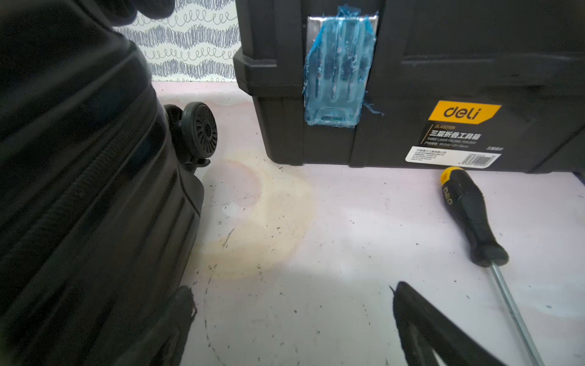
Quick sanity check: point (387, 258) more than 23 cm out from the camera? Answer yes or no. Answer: no
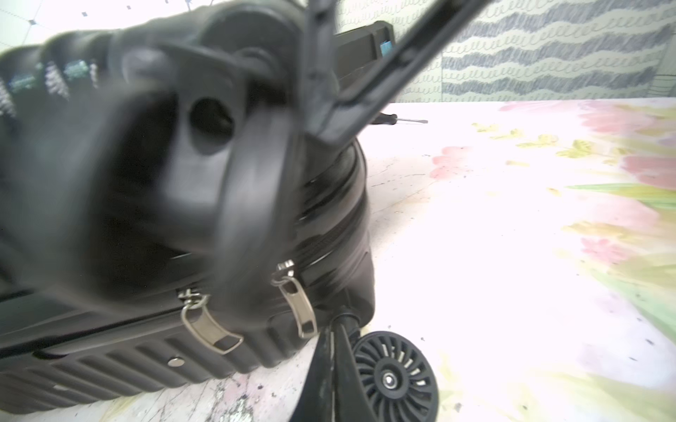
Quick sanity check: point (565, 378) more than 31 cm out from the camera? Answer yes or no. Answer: no
